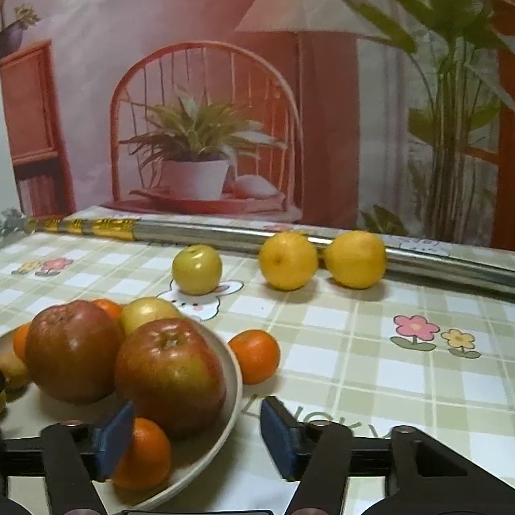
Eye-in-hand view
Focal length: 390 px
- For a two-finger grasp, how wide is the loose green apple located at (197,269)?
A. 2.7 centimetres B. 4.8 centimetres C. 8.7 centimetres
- B. 4.8 centimetres
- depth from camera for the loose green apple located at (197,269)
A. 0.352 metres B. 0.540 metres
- A. 0.352 metres
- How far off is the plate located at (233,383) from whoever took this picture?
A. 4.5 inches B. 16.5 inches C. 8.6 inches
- C. 8.6 inches
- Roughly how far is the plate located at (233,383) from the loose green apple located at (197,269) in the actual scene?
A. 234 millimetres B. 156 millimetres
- B. 156 millimetres
